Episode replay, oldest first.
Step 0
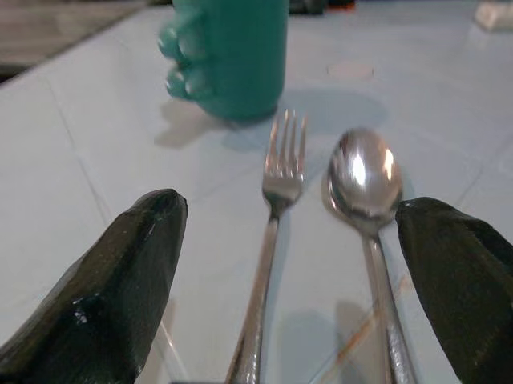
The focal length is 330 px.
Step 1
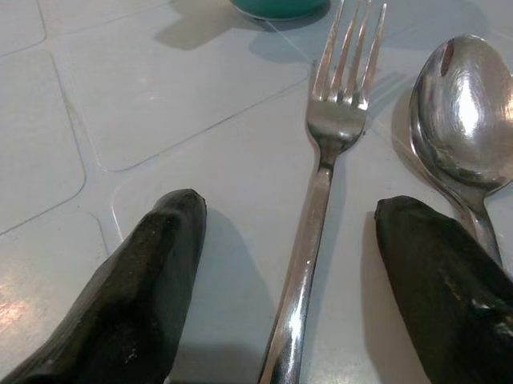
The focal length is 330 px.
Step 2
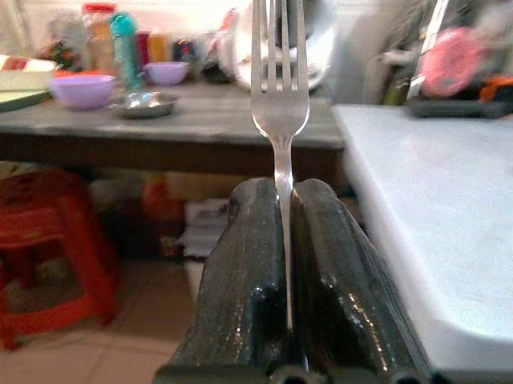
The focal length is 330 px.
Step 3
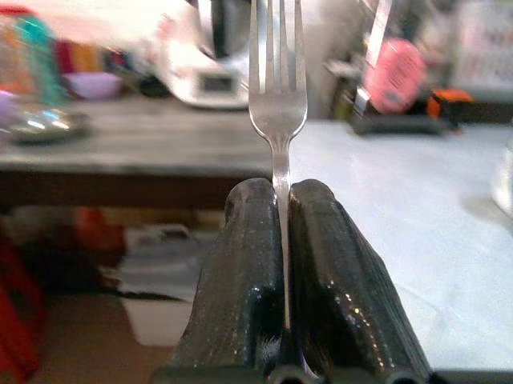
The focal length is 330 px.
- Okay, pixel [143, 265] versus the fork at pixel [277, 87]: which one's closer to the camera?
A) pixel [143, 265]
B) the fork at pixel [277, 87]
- B
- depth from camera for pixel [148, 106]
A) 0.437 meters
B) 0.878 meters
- B
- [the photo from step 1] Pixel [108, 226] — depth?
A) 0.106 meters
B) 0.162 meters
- A
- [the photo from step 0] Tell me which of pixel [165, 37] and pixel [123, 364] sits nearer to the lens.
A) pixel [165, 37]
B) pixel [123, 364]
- B
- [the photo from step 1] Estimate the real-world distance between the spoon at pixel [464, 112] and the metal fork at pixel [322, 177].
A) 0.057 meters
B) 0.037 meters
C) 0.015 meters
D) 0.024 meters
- A
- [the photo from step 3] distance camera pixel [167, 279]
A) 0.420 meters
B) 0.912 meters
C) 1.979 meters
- B
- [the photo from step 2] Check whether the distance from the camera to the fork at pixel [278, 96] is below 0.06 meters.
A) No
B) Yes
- A
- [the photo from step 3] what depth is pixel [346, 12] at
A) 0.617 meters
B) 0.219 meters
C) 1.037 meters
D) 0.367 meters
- C
